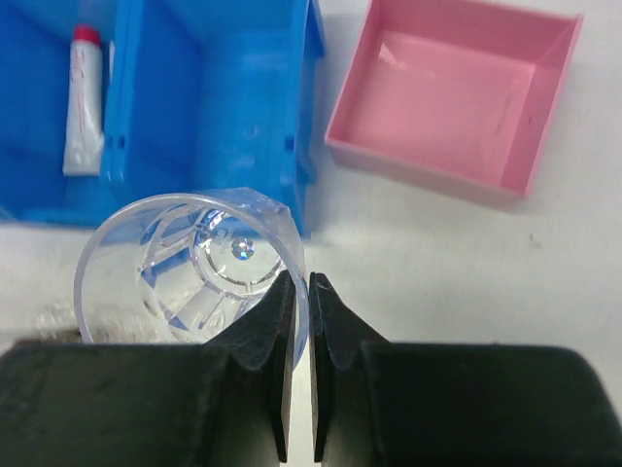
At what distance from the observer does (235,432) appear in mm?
46

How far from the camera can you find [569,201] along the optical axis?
0.353m

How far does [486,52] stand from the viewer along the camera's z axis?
367mm

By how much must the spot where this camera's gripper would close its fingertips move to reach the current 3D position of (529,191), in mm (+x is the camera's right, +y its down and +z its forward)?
(170, -50, 139)

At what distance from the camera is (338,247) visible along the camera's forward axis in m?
0.385

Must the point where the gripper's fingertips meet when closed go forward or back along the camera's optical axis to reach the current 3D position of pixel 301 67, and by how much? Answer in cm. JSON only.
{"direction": "forward", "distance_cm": 14.9}

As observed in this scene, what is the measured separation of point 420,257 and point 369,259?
0.049 metres

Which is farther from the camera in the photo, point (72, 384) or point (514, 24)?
point (514, 24)

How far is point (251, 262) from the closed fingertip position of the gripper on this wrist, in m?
0.043

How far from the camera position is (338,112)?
332 millimetres

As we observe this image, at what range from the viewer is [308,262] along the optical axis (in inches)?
15.28

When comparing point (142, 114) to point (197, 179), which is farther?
point (197, 179)

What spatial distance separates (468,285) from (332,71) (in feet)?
0.838

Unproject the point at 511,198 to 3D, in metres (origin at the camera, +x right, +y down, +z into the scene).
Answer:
(0.162, -0.027, 0.304)

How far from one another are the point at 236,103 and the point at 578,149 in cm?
34.1

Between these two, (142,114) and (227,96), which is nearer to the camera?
(142,114)

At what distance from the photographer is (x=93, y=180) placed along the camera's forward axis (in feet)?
1.411

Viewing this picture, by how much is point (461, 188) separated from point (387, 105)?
11.8 cm

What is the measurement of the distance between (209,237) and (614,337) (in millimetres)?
370

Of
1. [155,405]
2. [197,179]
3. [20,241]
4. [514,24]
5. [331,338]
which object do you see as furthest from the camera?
[20,241]

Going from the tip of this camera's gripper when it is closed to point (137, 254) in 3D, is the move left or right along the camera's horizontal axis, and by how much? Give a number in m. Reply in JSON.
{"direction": "left", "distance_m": 0.067}

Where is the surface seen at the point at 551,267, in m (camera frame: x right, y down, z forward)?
(0.225, 0.032, 0.352)

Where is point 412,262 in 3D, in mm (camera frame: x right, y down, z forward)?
(101, 29, 372)

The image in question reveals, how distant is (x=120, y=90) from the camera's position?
312 mm

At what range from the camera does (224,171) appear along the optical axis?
1.336ft

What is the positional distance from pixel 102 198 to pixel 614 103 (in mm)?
529

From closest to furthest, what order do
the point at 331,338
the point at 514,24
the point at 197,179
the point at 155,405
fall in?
1. the point at 155,405
2. the point at 331,338
3. the point at 514,24
4. the point at 197,179
